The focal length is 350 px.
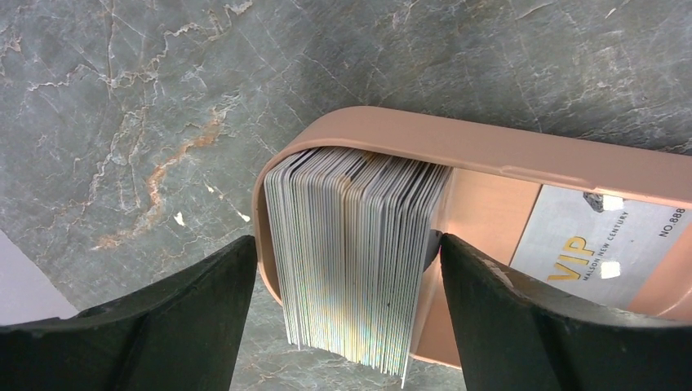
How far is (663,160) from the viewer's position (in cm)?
11.4

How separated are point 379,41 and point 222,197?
0.395ft

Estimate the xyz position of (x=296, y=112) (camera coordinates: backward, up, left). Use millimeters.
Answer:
(-157, 38, 24)

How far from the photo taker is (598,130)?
0.424 ft

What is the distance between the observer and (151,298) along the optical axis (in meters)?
0.082

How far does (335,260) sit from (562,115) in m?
0.099

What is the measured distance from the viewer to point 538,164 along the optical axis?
10.4 cm

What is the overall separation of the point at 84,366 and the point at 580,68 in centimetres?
15.4

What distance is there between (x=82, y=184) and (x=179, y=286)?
0.187 m

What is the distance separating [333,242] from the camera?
0.115 metres

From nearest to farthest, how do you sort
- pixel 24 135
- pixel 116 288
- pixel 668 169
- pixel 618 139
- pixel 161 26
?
pixel 668 169, pixel 618 139, pixel 161 26, pixel 24 135, pixel 116 288

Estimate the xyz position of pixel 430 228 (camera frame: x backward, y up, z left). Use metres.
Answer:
(-0.105, -0.009, -0.023)

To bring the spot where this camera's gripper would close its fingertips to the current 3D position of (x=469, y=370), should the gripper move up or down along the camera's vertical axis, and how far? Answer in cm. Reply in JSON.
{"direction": "down", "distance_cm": 3.7}

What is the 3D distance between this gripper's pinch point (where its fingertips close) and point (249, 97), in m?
0.078

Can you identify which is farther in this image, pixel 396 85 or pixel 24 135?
pixel 24 135

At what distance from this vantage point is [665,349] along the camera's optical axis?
0.149 feet

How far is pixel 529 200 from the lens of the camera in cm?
14.6

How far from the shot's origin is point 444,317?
0.555 feet

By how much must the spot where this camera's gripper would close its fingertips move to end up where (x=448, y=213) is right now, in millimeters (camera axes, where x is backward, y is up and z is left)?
(-1, 12, -43)

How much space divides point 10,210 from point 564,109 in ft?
1.183

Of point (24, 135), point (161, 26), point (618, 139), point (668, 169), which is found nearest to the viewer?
point (668, 169)

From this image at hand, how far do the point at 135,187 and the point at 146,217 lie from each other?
0.074 feet

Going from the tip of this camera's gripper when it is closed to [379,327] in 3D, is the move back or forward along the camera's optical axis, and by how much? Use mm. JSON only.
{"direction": "back", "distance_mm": 18}

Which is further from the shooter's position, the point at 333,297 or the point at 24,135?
the point at 24,135

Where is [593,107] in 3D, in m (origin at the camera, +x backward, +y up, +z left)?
(-0.126, 0.032, -0.087)

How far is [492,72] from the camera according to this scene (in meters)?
0.128

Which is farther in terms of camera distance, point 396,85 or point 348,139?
point 396,85
